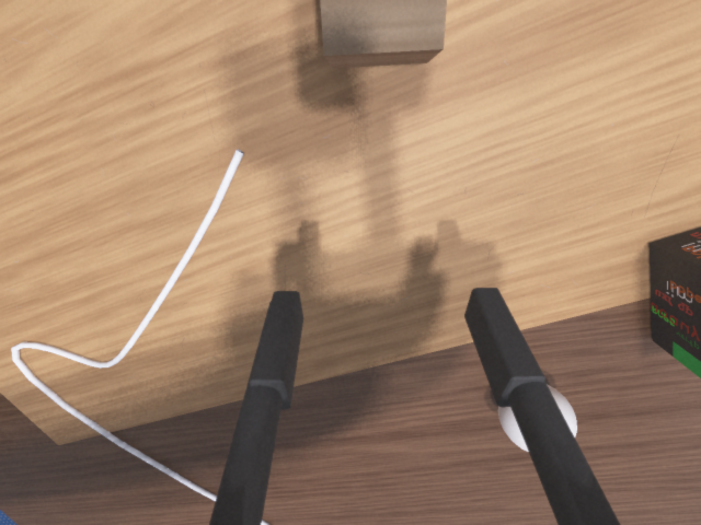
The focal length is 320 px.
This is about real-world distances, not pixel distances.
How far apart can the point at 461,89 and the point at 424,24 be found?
0.04 meters

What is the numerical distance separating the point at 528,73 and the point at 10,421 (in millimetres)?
403

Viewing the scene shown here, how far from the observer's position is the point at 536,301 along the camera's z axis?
6.94 inches

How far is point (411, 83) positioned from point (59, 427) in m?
0.34

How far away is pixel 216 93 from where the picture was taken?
0.458 feet

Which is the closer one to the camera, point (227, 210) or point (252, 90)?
point (252, 90)

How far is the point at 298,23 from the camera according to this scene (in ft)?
0.42

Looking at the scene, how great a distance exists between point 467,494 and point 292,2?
0.34m

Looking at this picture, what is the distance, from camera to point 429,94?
13.6 centimetres

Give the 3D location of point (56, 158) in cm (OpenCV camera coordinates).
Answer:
(-14.4, -5.1, 15.5)

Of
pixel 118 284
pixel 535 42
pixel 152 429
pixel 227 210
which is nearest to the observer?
pixel 535 42

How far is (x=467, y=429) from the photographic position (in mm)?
222

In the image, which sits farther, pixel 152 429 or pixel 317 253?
pixel 152 429

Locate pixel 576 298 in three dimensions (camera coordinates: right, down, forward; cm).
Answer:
(12.4, 2.0, 17.4)

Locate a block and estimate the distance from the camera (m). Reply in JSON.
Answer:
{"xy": [381, 32], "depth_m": 0.102}

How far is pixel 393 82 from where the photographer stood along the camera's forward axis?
0.14 m

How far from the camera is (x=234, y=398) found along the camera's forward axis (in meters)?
0.22

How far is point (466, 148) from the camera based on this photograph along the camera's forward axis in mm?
144
